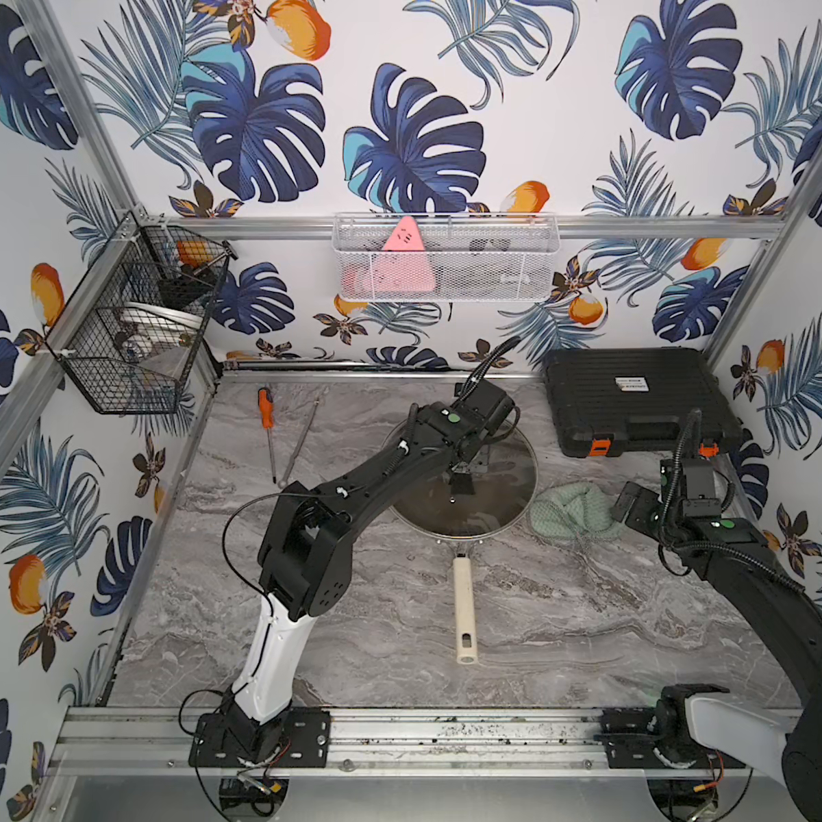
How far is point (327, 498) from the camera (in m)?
0.544
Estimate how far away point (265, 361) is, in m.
1.315
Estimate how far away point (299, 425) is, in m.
1.145
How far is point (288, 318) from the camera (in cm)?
115.4
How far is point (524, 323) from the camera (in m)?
1.155
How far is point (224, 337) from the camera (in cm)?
123.5
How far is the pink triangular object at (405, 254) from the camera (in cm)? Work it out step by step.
Endpoints: (405, 217), (405, 292)
Actual size: about 13.1 cm
Apparent size = 292 - 217 = 75 px
Focal length: about 510 px
Depth = focal length * actual size / apparent size = 510 * 13.1 / 75 = 89.1 cm
